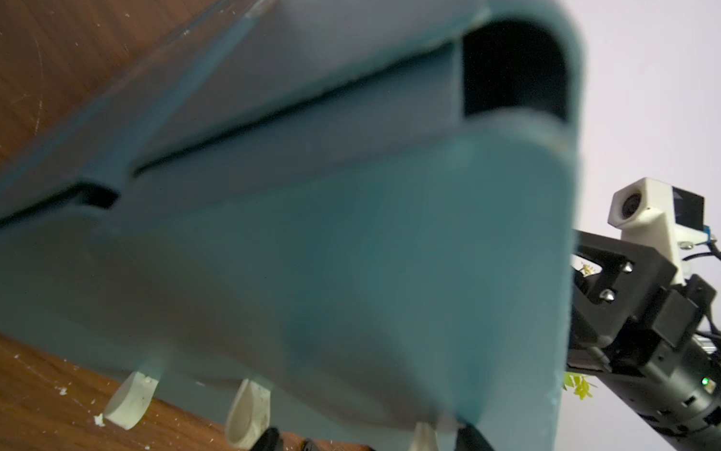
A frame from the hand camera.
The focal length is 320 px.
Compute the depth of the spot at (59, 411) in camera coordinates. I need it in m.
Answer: 0.162m
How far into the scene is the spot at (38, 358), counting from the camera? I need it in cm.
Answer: 16.0cm
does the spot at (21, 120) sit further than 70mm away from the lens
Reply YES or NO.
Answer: YES
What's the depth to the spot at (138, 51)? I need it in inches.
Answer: 9.5in
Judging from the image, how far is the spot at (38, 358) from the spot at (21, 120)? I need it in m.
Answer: 0.114m
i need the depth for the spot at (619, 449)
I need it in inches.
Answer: 21.9in
